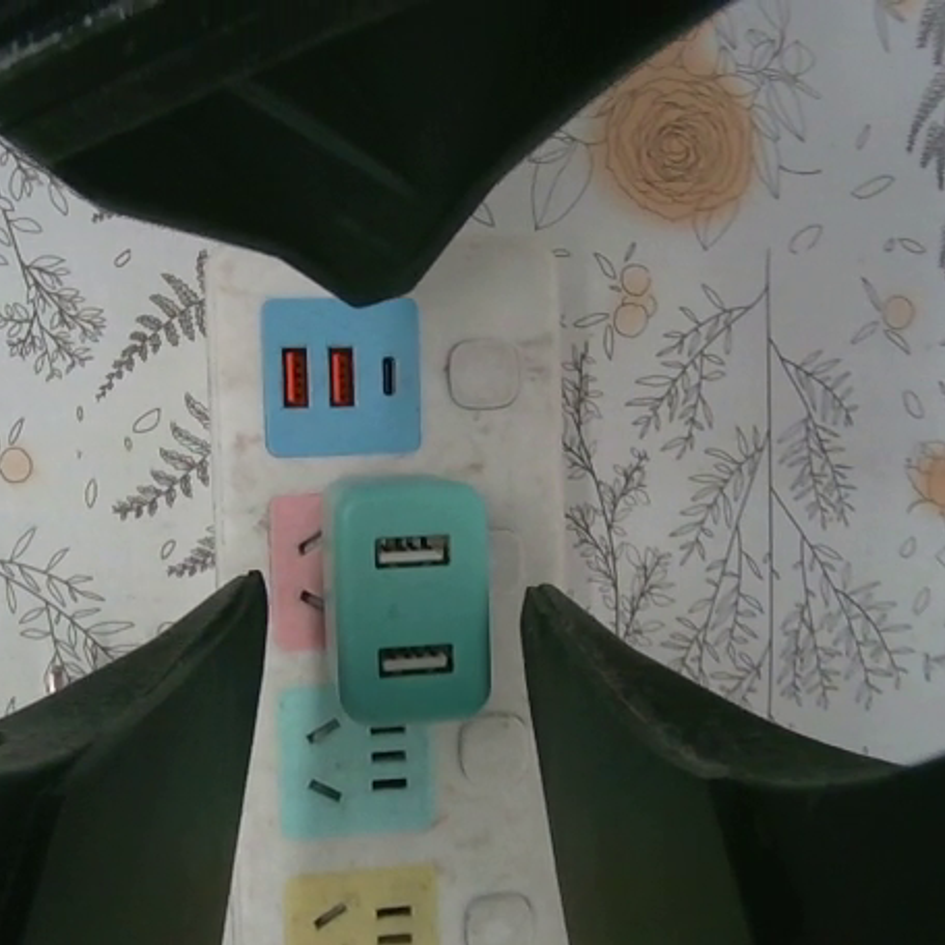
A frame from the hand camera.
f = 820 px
Query: Sideways move to line up with the teal plug, please.
Result: Right: 2 mm
Query: Robot, how far are your fingertips from the power strip?
Result: 71 mm
